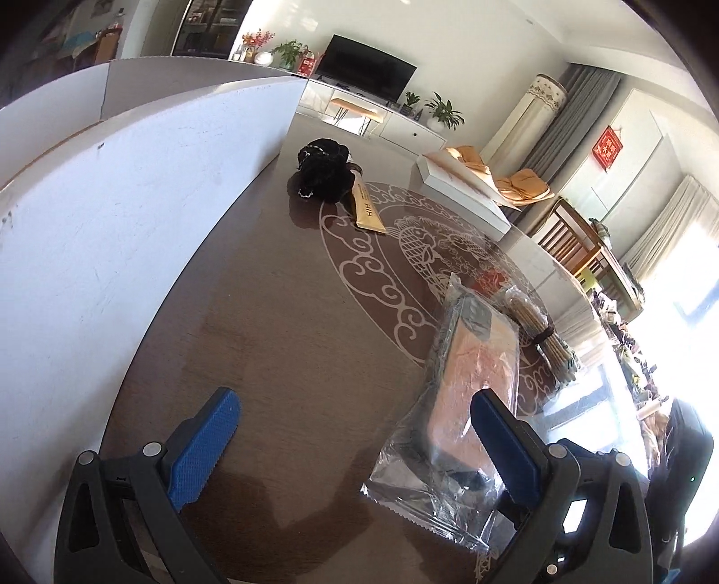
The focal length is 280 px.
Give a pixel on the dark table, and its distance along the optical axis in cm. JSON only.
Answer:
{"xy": [279, 324], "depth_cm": 15.0}

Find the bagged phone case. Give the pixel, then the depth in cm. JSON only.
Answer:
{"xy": [468, 382], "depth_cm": 16.8}

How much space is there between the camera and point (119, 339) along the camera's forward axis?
8.3 cm

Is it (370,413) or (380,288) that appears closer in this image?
(370,413)

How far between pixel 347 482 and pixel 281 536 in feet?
0.135

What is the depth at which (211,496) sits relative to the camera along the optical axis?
3.32 inches

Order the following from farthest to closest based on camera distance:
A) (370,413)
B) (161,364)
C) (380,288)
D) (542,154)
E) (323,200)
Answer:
(542,154), (323,200), (380,288), (370,413), (161,364)

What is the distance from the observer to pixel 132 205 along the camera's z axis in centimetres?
6.5

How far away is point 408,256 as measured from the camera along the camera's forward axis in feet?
0.824

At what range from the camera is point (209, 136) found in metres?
0.097

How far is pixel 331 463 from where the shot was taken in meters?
0.116

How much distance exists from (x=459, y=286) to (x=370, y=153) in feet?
1.013

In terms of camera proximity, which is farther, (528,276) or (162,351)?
(528,276)

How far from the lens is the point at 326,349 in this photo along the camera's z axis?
0.503 feet

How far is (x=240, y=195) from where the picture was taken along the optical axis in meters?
0.206

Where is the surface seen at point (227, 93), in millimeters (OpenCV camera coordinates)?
(-57, -101, 88)

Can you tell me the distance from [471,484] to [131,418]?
17.5cm

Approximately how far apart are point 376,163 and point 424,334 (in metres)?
0.323

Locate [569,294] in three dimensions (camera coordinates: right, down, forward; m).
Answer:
(0.518, -0.042, 0.511)
